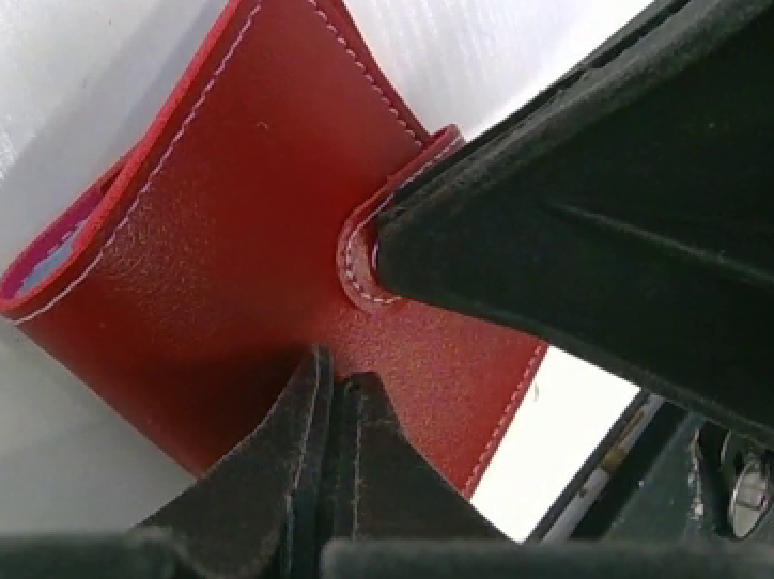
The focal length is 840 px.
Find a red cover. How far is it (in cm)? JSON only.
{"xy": [180, 287], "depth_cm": 12.6}
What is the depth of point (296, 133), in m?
0.14
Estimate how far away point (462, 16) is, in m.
0.18
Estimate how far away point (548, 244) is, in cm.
12.7
